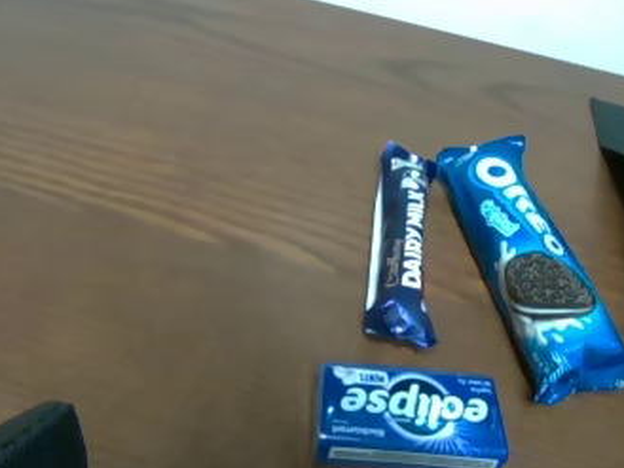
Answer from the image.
is the gripper right of the blue Oreo packet located at column 577, row 359
Answer in JSON. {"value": false}
Should the end effector go left or right so it's aligned with the blue Eclipse box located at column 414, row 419? Answer in JSON. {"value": "right"}
Quick check: fingertips to the blue Oreo packet located at column 577, row 359, along the approach axis, how far in cm? Answer in JSON. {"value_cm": 14.5}
What is the remaining forward travel for the fingers to reach the blue Eclipse box in cm? Answer in JSON. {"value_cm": 11.5}
